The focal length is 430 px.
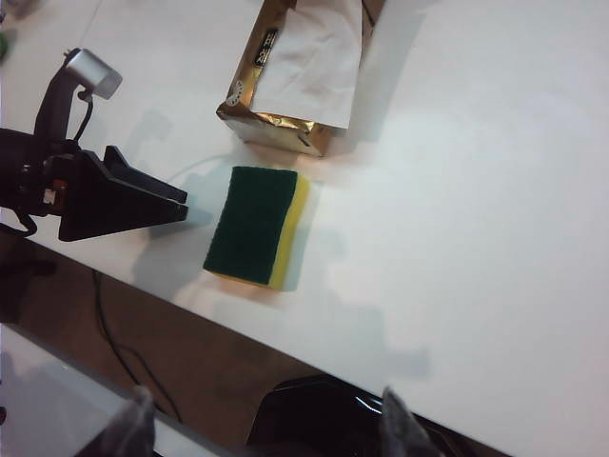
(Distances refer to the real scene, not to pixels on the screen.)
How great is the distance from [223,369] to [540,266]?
3.838ft

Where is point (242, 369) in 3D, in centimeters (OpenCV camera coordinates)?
(-20.2, 42.4, 129.0)

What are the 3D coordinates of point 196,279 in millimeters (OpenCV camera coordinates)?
(-112, 51, 426)

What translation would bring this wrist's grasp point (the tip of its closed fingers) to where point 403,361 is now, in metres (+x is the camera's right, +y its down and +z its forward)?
(0.079, 0.063, 0.228)

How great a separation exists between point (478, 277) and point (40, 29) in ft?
2.490

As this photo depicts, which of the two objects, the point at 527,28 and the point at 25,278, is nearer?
the point at 527,28

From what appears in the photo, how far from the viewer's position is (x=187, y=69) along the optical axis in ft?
1.700

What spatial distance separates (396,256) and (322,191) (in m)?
0.093

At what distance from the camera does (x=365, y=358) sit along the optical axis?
337mm

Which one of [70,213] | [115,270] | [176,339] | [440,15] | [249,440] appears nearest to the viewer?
[70,213]

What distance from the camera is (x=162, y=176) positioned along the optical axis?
486mm

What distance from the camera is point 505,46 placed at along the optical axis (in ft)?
1.181

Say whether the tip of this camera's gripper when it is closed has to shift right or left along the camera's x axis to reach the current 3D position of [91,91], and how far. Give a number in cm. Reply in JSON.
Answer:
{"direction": "left", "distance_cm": 15.1}

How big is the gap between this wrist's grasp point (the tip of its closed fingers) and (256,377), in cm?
124.4

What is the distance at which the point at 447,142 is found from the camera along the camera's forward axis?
14.08 inches

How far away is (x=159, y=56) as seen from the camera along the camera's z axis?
54.6 cm

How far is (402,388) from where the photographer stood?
31.9 cm

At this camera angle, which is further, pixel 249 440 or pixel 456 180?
pixel 249 440

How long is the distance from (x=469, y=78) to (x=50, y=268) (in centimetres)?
187.4

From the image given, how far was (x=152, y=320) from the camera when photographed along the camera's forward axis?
148.4 cm

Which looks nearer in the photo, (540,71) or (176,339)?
(540,71)

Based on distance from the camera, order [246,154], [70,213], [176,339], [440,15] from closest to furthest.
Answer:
1. [70,213]
2. [440,15]
3. [246,154]
4. [176,339]

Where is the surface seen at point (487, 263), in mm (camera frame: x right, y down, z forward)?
(131, 27, 319)

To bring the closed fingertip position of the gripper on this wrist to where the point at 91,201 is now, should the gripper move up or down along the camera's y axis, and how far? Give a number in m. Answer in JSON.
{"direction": "up", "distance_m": 0.055}

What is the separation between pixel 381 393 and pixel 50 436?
0.373 m

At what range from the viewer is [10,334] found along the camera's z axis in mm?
542

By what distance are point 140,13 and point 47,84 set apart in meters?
0.183
